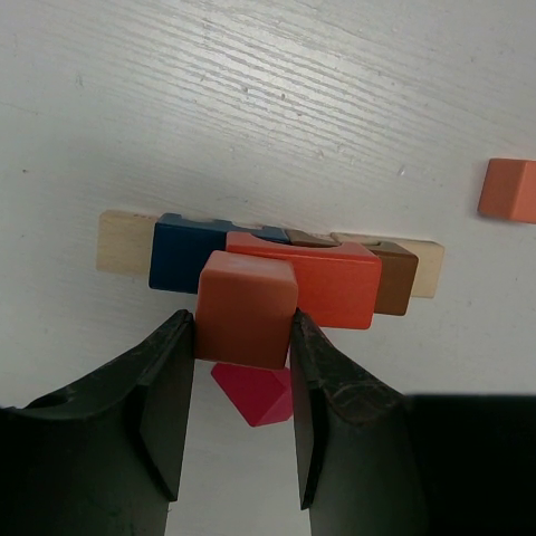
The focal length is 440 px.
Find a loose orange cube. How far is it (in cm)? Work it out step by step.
Location: (528, 191)
Edges: (525, 222), (532, 161)
Size in pixels = √((532 - 525)² + (222 - 161)²) = 61 px
Physical size ≈ 2.9 cm
Distance from the camera = focal length · physical size / size in pixels = 440 · 2.9 / 61 = 20.9 cm
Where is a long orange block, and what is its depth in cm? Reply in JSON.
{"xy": [328, 285], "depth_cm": 16.8}
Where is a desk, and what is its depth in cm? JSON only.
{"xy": [356, 91], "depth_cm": 21.9}
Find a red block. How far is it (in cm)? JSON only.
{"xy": [256, 396], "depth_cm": 23.7}
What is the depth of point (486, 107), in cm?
22.5
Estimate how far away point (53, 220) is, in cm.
22.6
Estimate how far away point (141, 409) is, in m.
0.080
